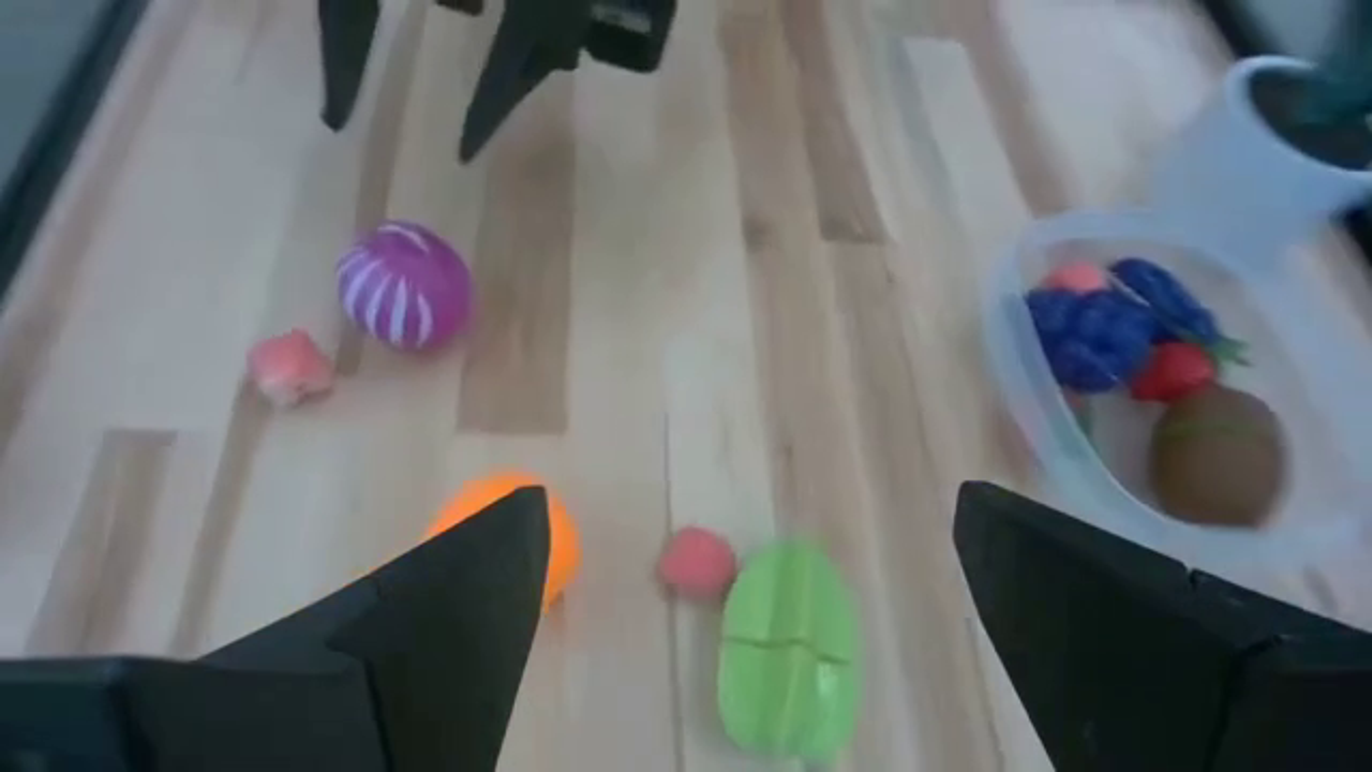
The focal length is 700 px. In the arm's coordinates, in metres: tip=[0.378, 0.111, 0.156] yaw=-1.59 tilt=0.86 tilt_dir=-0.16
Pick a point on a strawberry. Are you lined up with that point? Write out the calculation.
Strawberry: pixel (1180, 372)
Where the gripper would land if lowered straight down: (642, 656)
Gap right in the image ≈ 0.242 m
Gap up in the image ≈ 0.126 m
Image right, in the arm's axes = (cos(yaw), sin(yaw)) = (cos(-1.59), sin(-1.59)) = (-0.019, -1.000)
Image up, in the arm's axes = (-sin(yaw), cos(yaw)) = (1.000, -0.019)
Move = gap right × image right + gap up × image up = 0.242 × (-0.019, -1.000) + 0.126 × (1.000, -0.019) = (0.121, -0.244) m
Target = tip + move = (0.378, 0.111) + (0.121, -0.244) = (0.499, -0.133) m
Distance to move = √(0.121² + (-0.244)²) = 0.272 m
Lined up (within 0.02 m)? 0.272 ≥ 0.02, so no
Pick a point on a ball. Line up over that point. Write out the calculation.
Ball: pixel (401, 271)
Where the gripper would land if lowered straight down: (642, 656)
Gap right in the image ≈ -0.102 m
Gap up in the image ≈ 0.131 m
Image right, in the arm's axes = (cos(yaw), sin(yaw)) = (cos(-1.59), sin(-1.59)) = (-0.019, -1.000)
Image up, in the arm's axes = (-sin(yaw), cos(yaw)) = (1.000, -0.019)
Move = gap right × image right + gap up × image up = -0.102 × (-0.019, -1.000) + 0.131 × (1.000, -0.019) = (0.133, 0.100) m
Target = tip + move = (0.378, 0.111) + (0.133, 0.100) = (0.511, 0.211) m
Distance to move = √(0.133² + 0.100²) = 0.166 m
Already lined up (within 0.02 m)? 0.166 ≥ 0.02, so no
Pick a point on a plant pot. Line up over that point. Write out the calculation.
Plant pot: pixel (1259, 174)
Where the gripper would land if lowered straight down: (642, 656)
Gap right in the image ≈ 0.311 m
Gap up in the image ≈ 0.240 m
Image right, in the arm's axes = (cos(yaw), sin(yaw)) = (cos(-1.59), sin(-1.59)) = (-0.019, -1.000)
Image up, in the arm's axes = (-sin(yaw), cos(yaw)) = (1.000, -0.019)
Move = gap right × image right + gap up × image up = 0.311 × (-0.019, -1.000) + 0.240 × (1.000, -0.019) = (0.234, -0.316) m
Target = tip + move = (0.378, 0.111) + (0.234, -0.316) = (0.612, -0.205) m
Distance to move = √(0.234² + (-0.316)²) = 0.393 m
Already lined up (within 0.02 m)? 0.393 ≥ 0.02, so no
